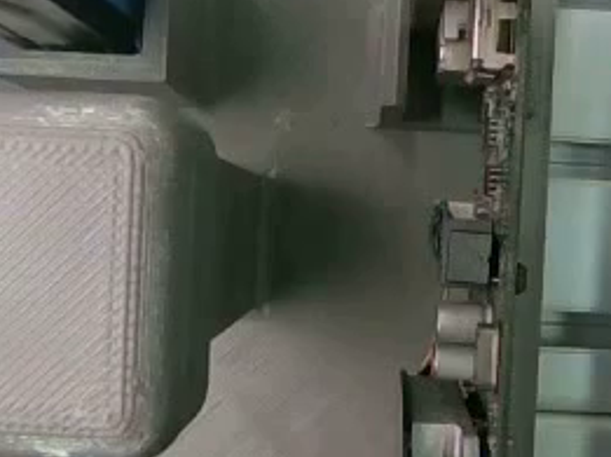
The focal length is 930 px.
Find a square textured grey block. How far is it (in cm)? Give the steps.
Location: (15, 261)
Opposite edges: (10, 456), (23, 93)
Span in the image = √((23 - 10)² + (456 - 93)²) = 363 px
Physical span ≈ 2.7 cm
Depth = focal length · physical span / span in the image = 930 · 2.7 / 363 = 6.9 cm
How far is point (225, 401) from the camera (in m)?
0.209
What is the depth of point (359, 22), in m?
0.209
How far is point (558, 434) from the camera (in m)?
0.217
